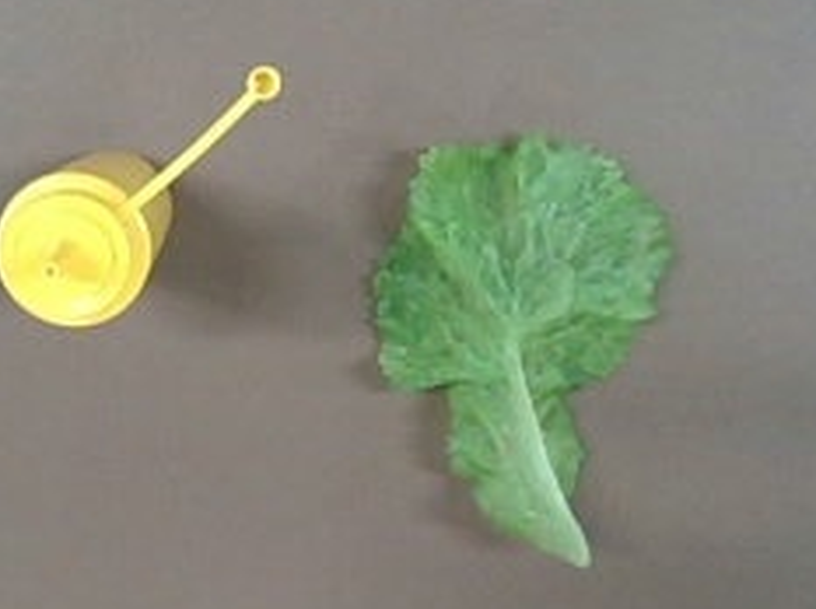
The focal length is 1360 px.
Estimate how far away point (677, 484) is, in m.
0.58
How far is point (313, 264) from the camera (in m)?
0.56
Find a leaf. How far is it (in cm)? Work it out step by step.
Position in the image: (520, 274)
Endpoints: (466, 480), (557, 142)
Span in pixels = sqrt((557 - 466)^2 + (480 - 142)^2) = 350 px
Actual span: about 14.0 cm
Depth = focal length * actual span / span in pixels = 1360 * 14.0 / 350 = 54.4 cm
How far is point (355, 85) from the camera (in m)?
0.54
